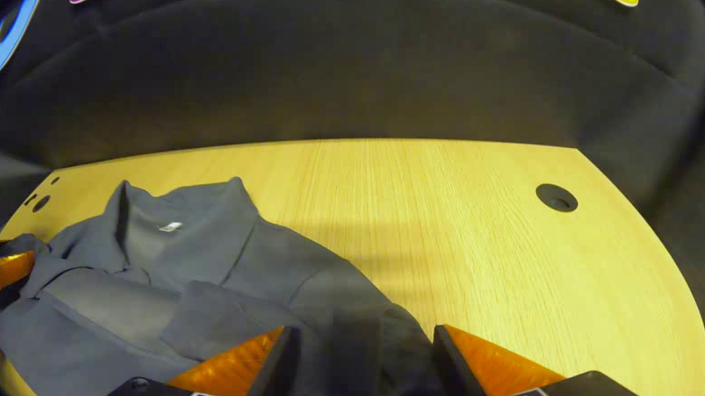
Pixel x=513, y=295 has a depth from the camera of 17.9 centimetres.
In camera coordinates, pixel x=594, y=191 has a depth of 27.3 centimetres.
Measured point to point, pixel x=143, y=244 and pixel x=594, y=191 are 52.3 centimetres apart.
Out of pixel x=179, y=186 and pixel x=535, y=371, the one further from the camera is pixel x=179, y=186.
